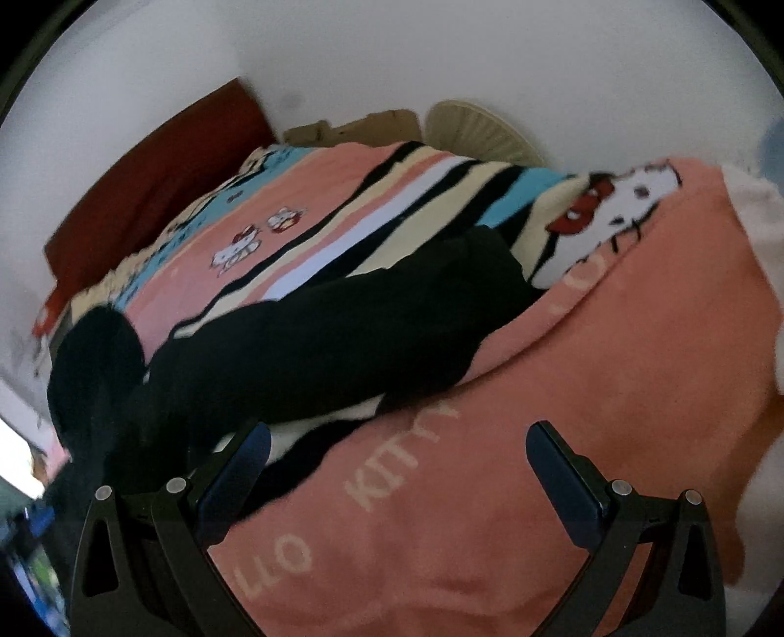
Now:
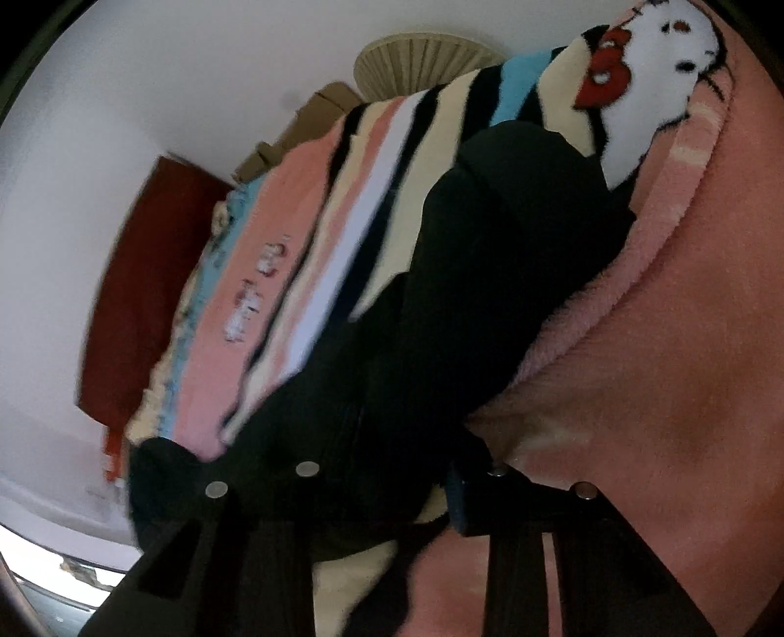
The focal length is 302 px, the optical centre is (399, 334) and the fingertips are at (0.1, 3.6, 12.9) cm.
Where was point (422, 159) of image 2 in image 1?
[432, 209]
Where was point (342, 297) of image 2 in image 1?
[324, 273]
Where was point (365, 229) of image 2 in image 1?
[368, 236]
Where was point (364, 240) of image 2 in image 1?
[361, 243]
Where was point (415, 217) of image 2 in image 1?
[405, 244]
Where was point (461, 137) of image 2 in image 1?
[464, 208]
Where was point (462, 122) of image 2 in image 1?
[472, 197]
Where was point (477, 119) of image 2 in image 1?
[483, 199]
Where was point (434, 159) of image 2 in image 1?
[440, 214]
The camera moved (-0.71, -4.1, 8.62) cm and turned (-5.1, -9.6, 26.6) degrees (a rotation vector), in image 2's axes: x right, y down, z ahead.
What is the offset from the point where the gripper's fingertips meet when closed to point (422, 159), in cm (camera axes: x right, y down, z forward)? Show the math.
Same point in image 1: (432, 209)
Lens distortion: too large to triangulate
Depth ≈ 24.6 cm
Right of the camera ≈ 2.2 cm
Down from the camera ≈ -16.2 cm
Offset = (right, down, depth) - fingertips = (2.2, -16.2, 24.6) - (0.1, 3.6, 12.9) = (2.1, -19.8, 11.7) cm
Would the fingertips close on that exact spot? no
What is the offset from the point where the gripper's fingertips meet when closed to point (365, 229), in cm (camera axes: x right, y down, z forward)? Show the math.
Same point in image 1: (368, 236)
Lens distortion: small
With the camera's turn undone = (368, 236) rotated by (5.1, 9.6, -26.6) degrees = (369, 221)
Disparity in y = 221 - 229 = -8 px, too small to triangulate
Depth ≈ 29.0 cm
Right of the camera ≈ -3.4 cm
Down from the camera ≈ -10.5 cm
Offset = (right, down, depth) - fingertips = (-3.4, -10.5, 29.0) - (0.1, 3.6, 12.9) = (-3.5, -14.1, 16.1) cm
Would the fingertips close on that exact spot? no
